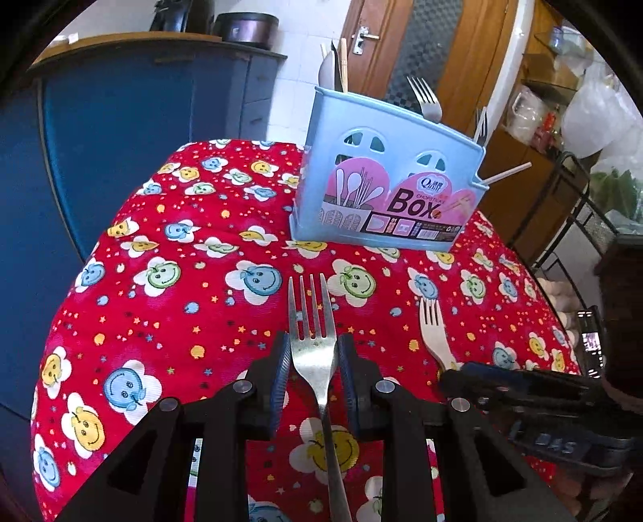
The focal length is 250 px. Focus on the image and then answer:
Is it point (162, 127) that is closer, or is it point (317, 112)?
point (317, 112)

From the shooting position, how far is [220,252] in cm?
18.8

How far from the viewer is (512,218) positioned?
0.76 m

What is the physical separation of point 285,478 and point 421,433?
3.40 inches

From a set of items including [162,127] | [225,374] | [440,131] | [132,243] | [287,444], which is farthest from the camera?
[162,127]

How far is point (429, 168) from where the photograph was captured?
0.17 metres

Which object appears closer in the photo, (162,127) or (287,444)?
(287,444)

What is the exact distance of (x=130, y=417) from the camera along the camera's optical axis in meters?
0.09

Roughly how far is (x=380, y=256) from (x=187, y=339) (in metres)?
0.17

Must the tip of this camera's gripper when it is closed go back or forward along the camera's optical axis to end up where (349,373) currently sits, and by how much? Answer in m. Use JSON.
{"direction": "back", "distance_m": 0.042}

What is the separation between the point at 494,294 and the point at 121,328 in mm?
353

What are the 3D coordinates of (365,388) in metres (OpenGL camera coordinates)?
(0.017, -0.040, -0.079)

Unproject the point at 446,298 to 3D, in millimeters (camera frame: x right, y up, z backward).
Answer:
(123, -22, -212)

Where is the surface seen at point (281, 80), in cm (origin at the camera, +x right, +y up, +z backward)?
(-19.4, 106.9, -104.1)

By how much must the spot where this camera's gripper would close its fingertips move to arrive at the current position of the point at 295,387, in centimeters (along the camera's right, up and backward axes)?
(-1.2, -3.1, -0.4)

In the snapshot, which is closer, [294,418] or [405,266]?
[294,418]

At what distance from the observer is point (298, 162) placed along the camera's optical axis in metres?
0.36

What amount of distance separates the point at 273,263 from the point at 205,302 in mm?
60

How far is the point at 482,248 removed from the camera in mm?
307

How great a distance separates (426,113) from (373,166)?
106 millimetres

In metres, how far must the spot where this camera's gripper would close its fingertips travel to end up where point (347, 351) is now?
0.03

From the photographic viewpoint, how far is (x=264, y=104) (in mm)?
1055

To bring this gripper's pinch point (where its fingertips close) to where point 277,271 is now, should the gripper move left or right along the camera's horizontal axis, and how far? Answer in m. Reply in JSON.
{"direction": "left", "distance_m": 0.028}

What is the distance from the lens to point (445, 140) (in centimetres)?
15.6

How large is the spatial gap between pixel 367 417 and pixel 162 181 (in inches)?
13.15

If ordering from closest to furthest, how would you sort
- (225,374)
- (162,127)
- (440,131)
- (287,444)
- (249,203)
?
1. (287,444)
2. (225,374)
3. (440,131)
4. (249,203)
5. (162,127)

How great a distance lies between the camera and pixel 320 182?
0.18 meters
